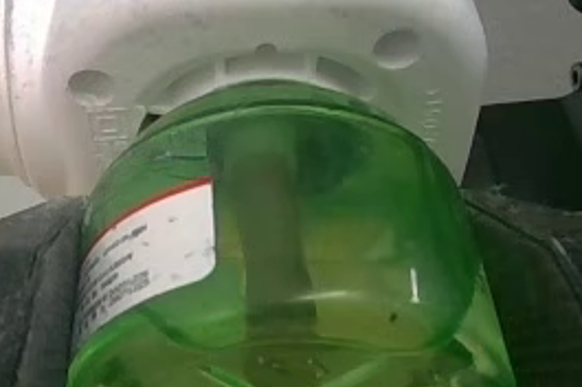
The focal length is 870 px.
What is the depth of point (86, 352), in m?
0.076
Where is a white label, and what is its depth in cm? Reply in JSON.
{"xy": [154, 251], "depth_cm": 7.8}
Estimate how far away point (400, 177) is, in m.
0.082
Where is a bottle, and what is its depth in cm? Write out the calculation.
Location: (293, 361)
Edge pixels: (77, 303), (490, 303)
Size in the image = 490 - 77 = 413 px
Real size: about 3.7 cm
Depth = focal length * real size / size in the image = 870 * 3.7 / 413 = 7.8 cm
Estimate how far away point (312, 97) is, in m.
0.088
